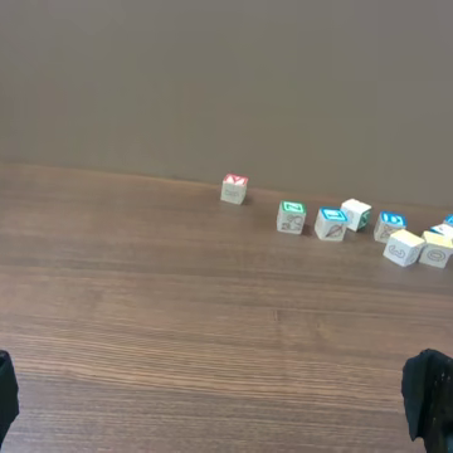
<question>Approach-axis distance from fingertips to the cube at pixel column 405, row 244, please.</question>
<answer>34.6cm</answer>
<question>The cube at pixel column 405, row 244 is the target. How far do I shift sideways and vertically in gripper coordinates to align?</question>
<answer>21.8cm right, 15.4cm down</answer>
